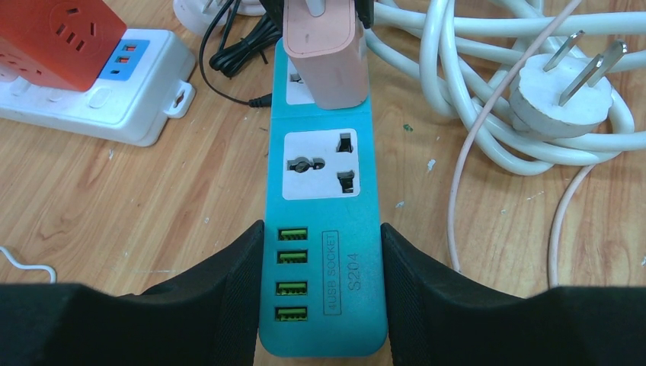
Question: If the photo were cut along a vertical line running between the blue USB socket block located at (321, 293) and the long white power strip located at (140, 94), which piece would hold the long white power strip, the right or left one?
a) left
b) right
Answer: a)

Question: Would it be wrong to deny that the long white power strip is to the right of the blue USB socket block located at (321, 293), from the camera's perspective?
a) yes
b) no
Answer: b)

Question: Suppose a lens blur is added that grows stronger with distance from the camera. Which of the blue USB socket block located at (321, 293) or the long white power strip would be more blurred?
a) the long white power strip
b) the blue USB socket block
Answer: a)

